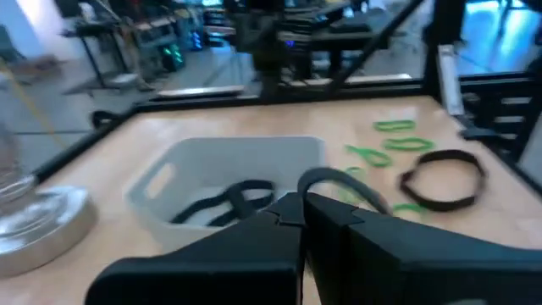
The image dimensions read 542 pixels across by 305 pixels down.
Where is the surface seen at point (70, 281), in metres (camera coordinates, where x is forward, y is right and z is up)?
(0.293, -0.219, -0.137)

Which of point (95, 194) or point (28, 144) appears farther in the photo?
point (28, 144)

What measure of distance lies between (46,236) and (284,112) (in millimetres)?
462

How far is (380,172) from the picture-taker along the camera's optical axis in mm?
392

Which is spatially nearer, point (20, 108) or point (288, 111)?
point (288, 111)

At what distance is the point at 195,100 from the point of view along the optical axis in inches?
27.77

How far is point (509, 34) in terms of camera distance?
3.521 m

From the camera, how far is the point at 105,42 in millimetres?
3860

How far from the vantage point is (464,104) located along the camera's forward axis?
61.2 centimetres

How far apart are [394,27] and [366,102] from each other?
0.160m

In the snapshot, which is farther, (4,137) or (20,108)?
(20,108)

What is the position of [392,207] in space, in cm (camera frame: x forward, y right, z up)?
(33.0, 14.4, -6.4)

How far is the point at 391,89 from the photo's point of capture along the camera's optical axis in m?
0.623

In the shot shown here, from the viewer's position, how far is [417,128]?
1.606 feet

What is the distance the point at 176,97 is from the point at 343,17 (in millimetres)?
847

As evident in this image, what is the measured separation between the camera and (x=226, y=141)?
0.360 m

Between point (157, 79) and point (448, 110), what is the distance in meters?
3.945

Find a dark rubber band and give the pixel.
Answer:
(336, 180)
